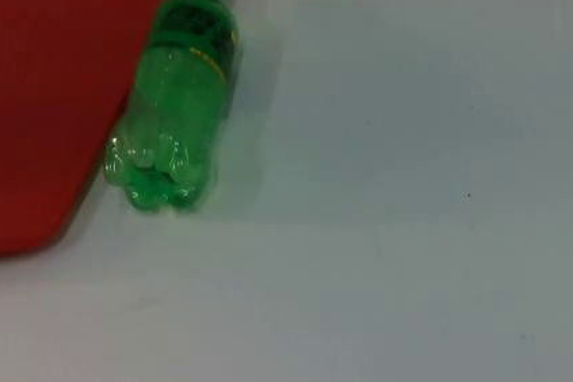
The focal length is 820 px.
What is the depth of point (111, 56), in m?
0.64
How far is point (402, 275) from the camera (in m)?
0.49
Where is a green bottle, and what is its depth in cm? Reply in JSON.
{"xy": [160, 144], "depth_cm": 50.6}
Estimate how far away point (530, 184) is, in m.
0.54
